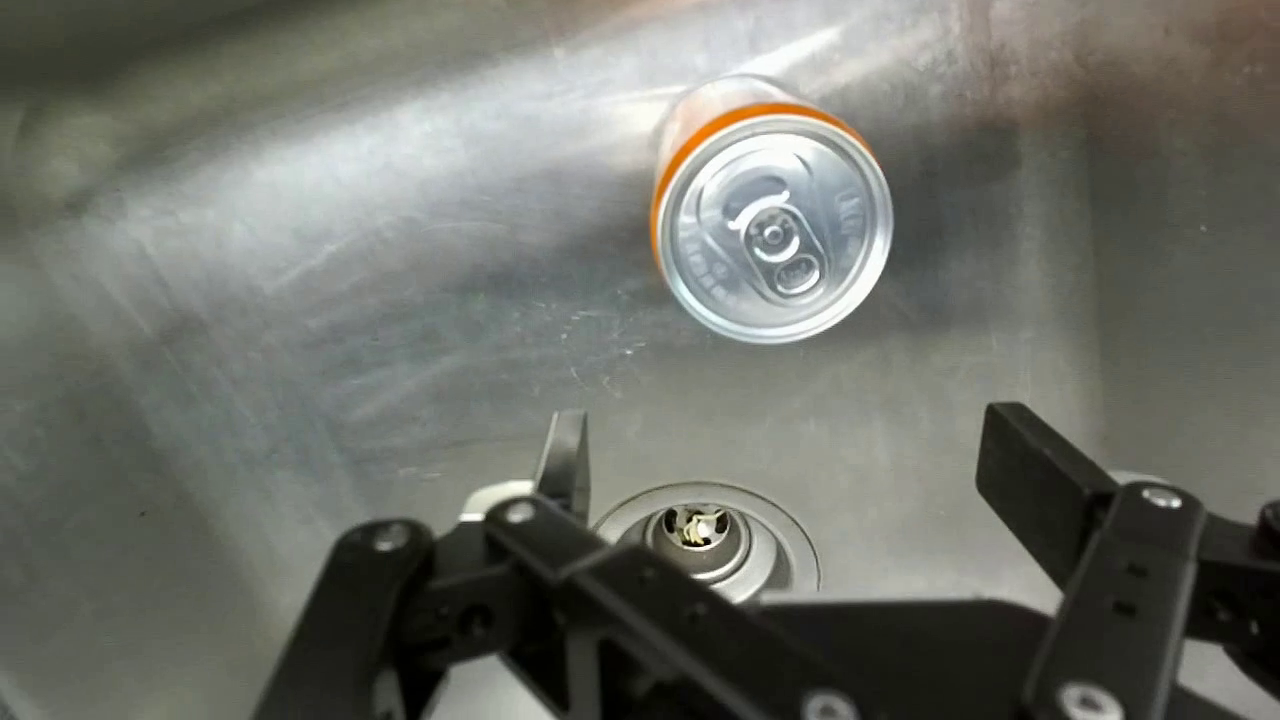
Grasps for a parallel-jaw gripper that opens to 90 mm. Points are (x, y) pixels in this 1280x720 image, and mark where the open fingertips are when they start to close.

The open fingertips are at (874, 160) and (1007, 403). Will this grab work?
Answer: No

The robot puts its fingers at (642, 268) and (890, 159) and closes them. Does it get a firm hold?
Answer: Yes

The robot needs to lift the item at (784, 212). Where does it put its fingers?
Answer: [[631, 270], [892, 127]]

